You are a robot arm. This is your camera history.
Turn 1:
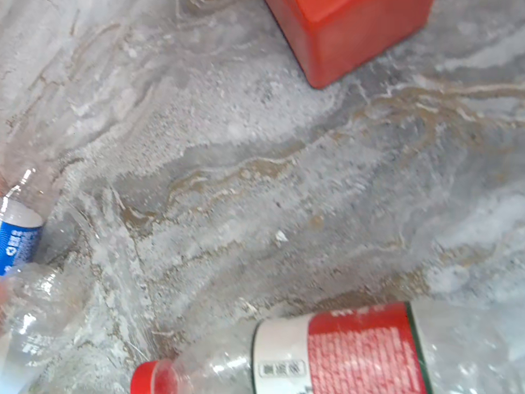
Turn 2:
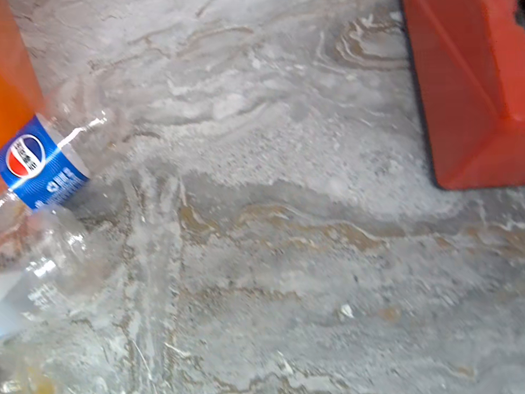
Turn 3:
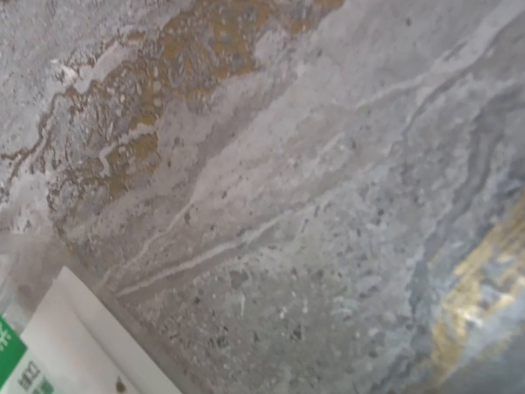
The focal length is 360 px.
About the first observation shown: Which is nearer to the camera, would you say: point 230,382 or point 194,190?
Point 230,382.
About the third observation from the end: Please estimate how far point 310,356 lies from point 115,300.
6.0 inches.
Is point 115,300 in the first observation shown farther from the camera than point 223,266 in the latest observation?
Yes.
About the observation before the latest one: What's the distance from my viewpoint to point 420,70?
10.4 inches.
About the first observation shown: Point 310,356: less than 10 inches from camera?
Yes.
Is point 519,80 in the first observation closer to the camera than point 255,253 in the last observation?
No.
